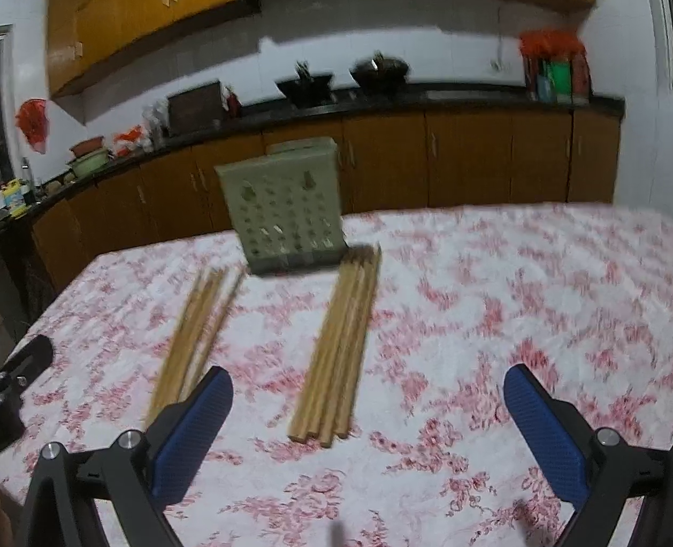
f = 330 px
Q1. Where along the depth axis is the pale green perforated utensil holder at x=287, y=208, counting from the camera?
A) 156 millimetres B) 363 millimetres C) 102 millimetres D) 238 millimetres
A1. B

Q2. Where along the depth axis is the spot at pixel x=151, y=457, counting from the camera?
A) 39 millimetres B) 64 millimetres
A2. B

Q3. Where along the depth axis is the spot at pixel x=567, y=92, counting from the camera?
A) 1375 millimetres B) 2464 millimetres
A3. A

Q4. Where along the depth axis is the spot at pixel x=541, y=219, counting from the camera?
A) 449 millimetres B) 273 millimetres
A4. A

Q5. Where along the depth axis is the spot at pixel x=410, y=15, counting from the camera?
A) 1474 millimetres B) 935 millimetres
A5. A

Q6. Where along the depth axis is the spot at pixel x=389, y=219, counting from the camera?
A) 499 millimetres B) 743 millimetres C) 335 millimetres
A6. A

